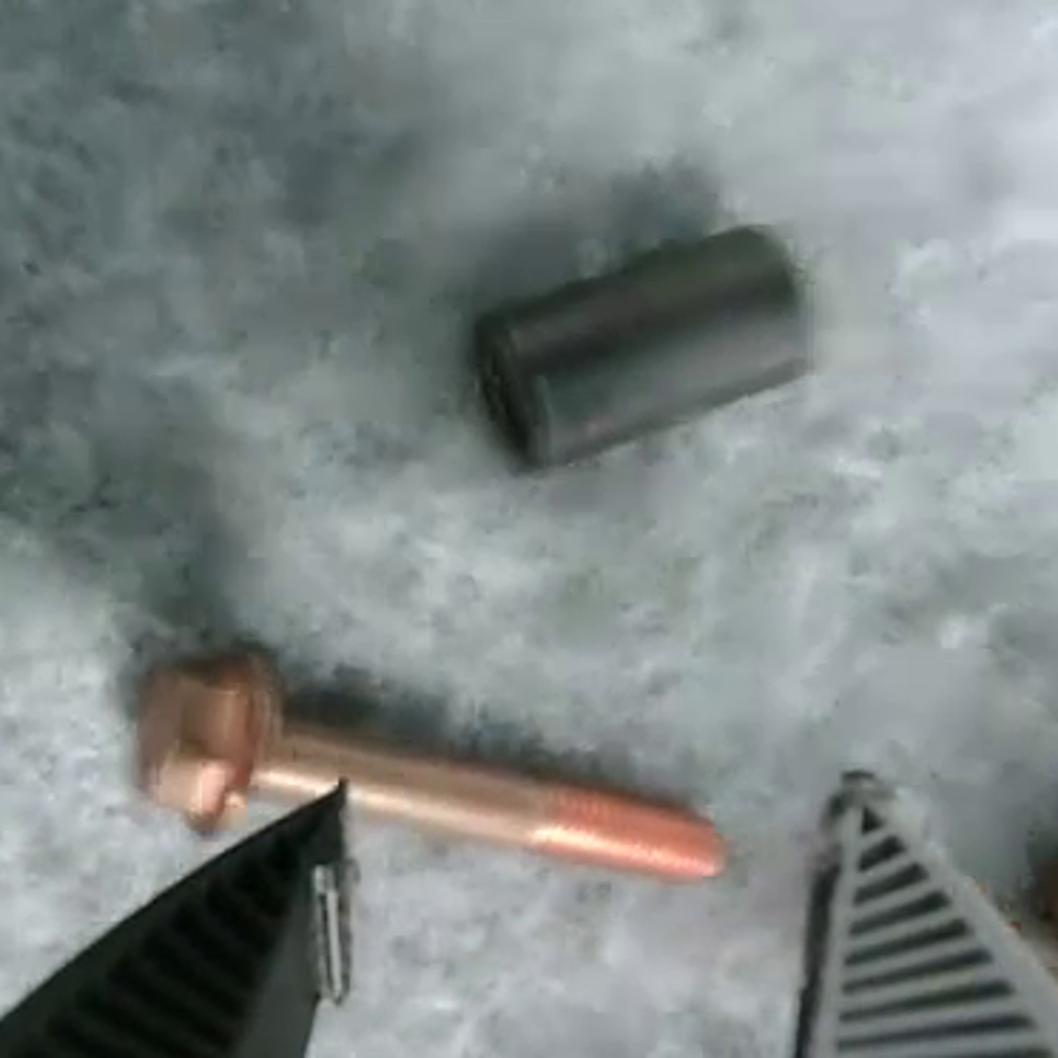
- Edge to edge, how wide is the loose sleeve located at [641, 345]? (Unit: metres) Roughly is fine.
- Just about 0.02 metres.
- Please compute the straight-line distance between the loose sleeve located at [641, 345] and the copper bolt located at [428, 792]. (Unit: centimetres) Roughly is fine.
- approx 5 centimetres
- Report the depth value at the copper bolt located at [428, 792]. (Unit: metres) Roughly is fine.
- The depth is 0.15 metres.
